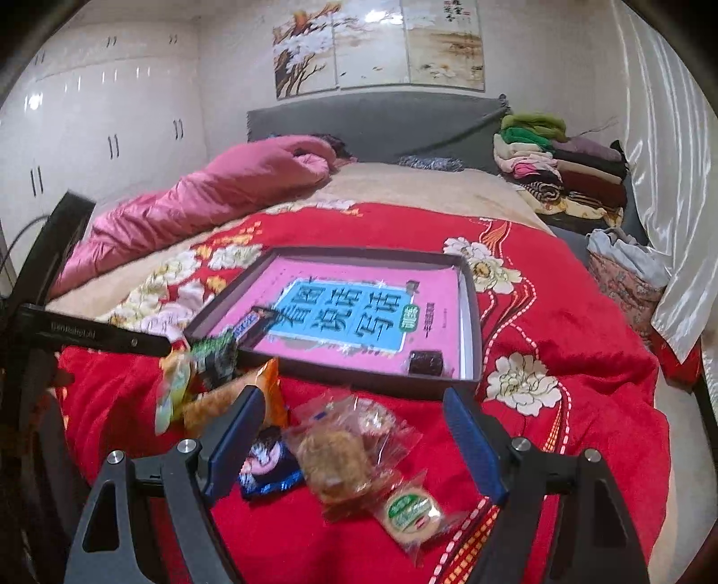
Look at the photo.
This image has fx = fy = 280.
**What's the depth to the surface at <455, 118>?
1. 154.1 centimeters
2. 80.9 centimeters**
1.

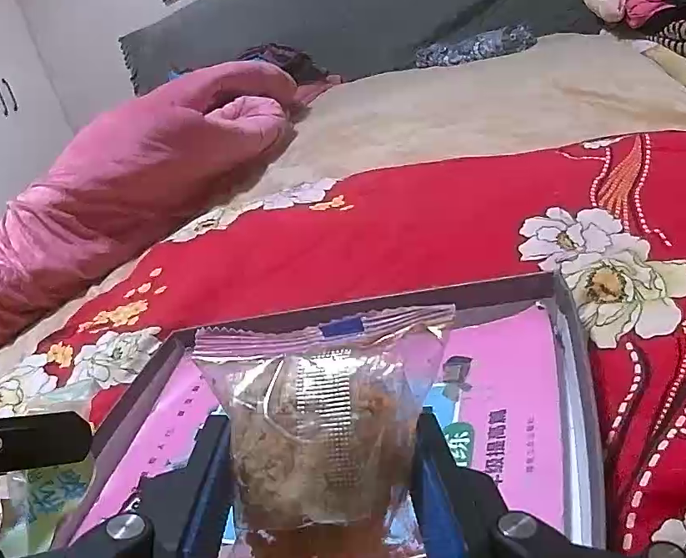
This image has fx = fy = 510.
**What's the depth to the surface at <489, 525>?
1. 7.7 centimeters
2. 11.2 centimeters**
1.

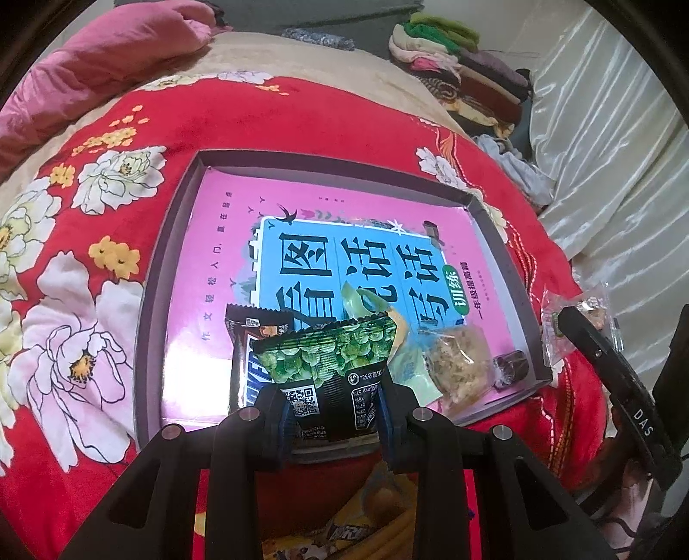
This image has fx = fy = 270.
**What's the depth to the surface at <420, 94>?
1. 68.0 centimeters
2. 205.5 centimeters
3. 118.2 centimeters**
1.

